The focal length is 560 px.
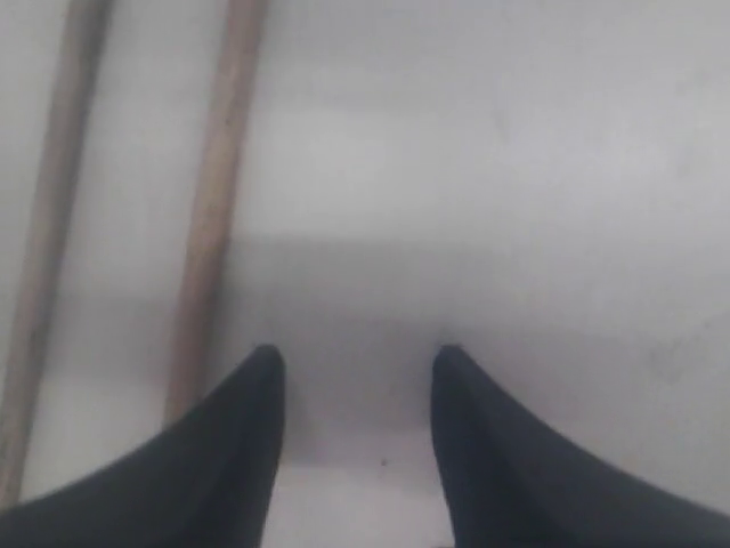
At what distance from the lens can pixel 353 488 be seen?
13.5 cm

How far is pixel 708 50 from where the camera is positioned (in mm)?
97

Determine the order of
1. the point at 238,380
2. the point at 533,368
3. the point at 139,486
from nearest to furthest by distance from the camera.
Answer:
the point at 139,486, the point at 238,380, the point at 533,368

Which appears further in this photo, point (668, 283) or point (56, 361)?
point (56, 361)

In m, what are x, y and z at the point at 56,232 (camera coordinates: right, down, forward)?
(-0.066, -0.004, 0.122)

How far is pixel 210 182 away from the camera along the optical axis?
11.5 cm

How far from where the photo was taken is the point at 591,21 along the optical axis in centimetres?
9.8

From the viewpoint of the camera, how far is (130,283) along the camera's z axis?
124 millimetres

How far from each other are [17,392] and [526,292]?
0.122m

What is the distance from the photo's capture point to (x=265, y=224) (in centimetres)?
11.7

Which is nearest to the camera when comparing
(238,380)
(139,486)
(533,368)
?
(139,486)

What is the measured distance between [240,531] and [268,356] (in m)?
0.033

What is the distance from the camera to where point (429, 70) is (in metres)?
0.103

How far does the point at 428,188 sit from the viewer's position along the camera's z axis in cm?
11.0

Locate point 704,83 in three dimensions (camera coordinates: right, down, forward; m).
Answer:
(0.060, -0.029, 0.099)

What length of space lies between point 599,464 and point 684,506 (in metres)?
0.013

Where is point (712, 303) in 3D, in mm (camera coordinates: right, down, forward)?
(68, 11, 111)

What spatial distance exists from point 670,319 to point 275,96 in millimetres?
89

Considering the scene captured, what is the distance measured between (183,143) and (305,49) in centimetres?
3.1

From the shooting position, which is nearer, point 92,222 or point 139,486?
point 139,486

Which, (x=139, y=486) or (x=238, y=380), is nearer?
(x=139, y=486)

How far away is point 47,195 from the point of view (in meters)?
0.120

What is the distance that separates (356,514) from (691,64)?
0.120 m
